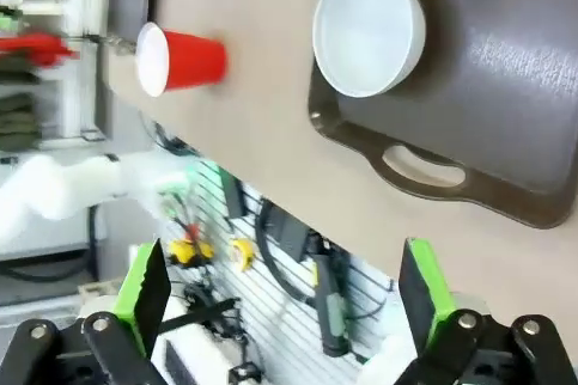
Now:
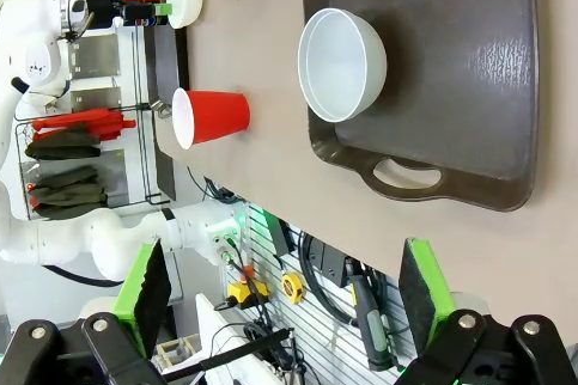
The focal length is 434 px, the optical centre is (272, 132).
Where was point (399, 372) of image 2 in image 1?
[355, 360]
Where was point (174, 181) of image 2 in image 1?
[112, 118]
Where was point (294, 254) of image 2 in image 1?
[248, 220]
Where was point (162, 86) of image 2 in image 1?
[123, 21]
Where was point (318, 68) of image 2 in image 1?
[337, 32]
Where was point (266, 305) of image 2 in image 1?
[208, 268]
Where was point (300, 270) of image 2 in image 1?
[254, 238]
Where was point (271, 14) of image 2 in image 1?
out of view
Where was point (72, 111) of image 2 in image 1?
[17, 36]
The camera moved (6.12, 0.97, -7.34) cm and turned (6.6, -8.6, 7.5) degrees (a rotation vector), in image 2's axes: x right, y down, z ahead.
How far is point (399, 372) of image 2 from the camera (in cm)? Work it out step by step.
Same point in image 1: (355, 360)
Lens distortion: too large to triangulate
Depth: about 65.2 cm
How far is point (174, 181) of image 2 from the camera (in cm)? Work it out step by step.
Same point in image 1: (112, 118)
Lens distortion: too large to triangulate
Depth: about 455.3 cm
